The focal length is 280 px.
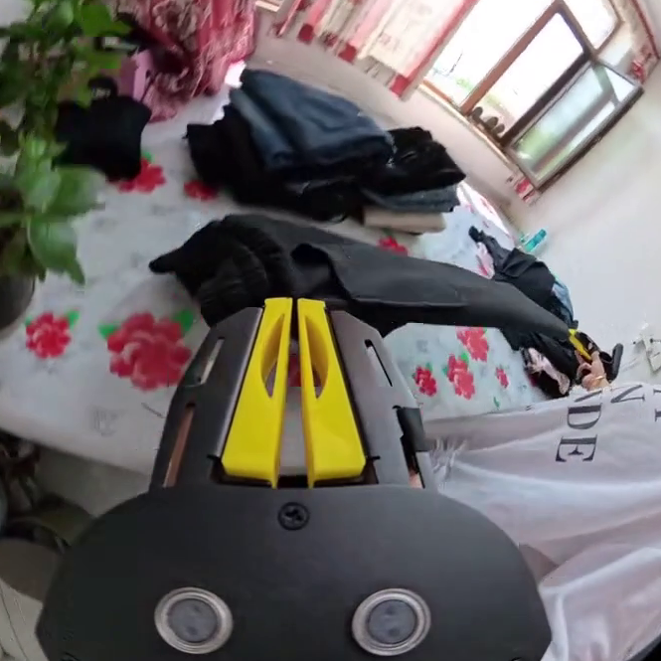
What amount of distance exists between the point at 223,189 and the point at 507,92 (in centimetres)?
300.0

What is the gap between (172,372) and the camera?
416mm

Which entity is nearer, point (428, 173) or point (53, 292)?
point (53, 292)

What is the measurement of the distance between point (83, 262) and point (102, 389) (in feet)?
0.823

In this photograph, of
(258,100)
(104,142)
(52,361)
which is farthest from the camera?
(258,100)

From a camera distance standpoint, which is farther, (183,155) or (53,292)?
(183,155)

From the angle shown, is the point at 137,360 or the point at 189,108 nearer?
the point at 137,360

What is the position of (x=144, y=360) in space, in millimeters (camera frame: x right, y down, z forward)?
(-304, 56, 398)

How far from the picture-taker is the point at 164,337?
0.434 metres

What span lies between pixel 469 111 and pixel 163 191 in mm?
2934

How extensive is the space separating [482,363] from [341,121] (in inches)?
35.32

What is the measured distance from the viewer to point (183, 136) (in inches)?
26.38

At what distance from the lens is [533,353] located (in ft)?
3.806

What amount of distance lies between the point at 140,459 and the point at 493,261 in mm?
1732

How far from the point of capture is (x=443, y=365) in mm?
808

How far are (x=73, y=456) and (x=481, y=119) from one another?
3519 millimetres

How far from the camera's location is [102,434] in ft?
1.037

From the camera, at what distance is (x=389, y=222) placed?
92.3 centimetres

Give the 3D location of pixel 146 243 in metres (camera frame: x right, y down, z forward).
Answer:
(-0.378, -0.175, 0.478)

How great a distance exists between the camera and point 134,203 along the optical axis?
493 mm

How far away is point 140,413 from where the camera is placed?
1.181 feet

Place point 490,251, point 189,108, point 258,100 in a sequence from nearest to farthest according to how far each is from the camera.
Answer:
point 258,100, point 189,108, point 490,251

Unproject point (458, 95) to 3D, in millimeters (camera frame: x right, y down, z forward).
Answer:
(1310, -2157, 1930)
